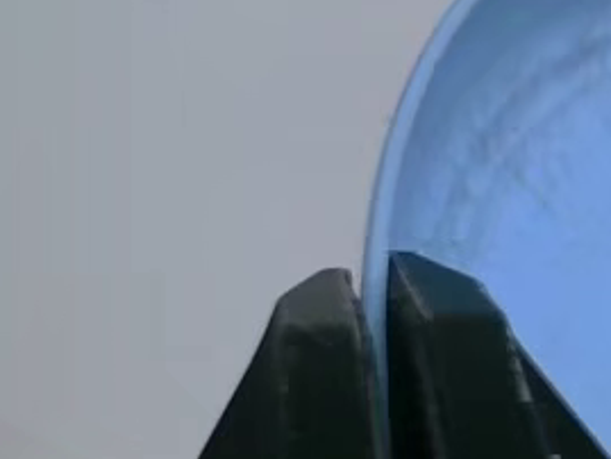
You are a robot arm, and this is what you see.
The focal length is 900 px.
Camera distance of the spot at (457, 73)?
12 cm.

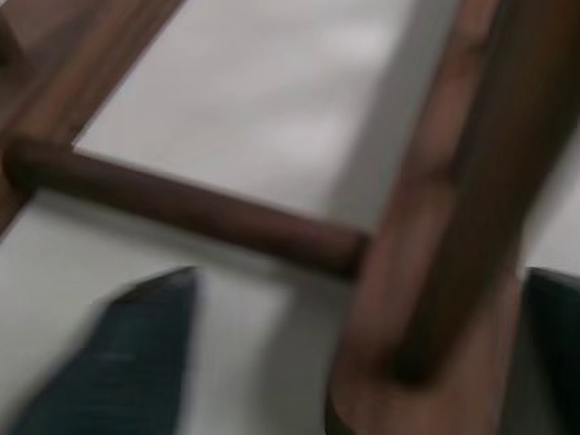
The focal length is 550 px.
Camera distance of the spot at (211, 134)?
13 cm.

